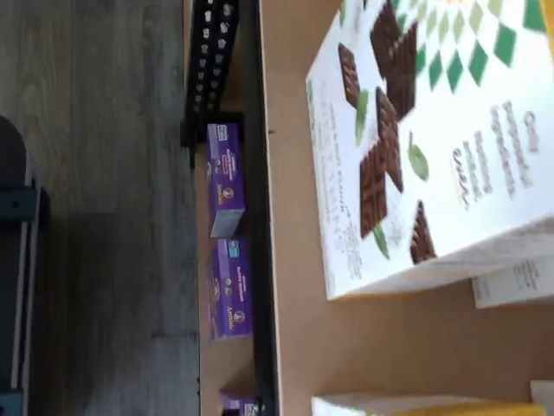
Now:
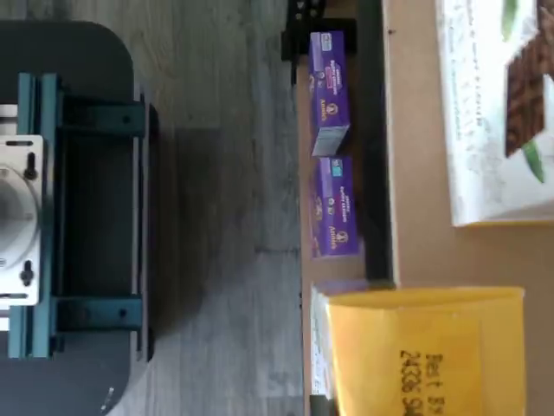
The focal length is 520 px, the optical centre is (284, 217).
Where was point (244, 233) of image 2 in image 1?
[140, 318]
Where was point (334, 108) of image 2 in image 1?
[230, 192]
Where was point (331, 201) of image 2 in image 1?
[229, 281]
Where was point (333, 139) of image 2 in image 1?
[230, 221]
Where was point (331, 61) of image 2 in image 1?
[227, 149]
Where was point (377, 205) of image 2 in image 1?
[264, 283]
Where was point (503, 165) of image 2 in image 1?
[360, 245]
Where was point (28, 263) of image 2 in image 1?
out of view
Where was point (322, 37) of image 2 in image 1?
[218, 128]
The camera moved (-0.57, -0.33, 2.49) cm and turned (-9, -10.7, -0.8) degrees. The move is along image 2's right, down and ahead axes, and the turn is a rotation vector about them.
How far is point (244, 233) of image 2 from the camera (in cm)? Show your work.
Same point in image 1: (140, 318)
Lens distortion: small
Without the rotation = (140, 318) rotated by (9, 10.7, 0.8) degrees = (242, 232)
Parallax in x = 242 - 244 = -2 px, too small to triangulate
Estimated depth ≈ 99.5 cm
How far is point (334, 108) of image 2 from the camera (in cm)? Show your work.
Same point in image 1: (230, 192)
Lens distortion: small
Without the rotation = (230, 192) rotated by (9, 10.7, 0.8) degrees = (328, 109)
Parallax in x = 328 - 334 = -6 px, too small to triangulate
Estimated depth ≈ 73.6 cm
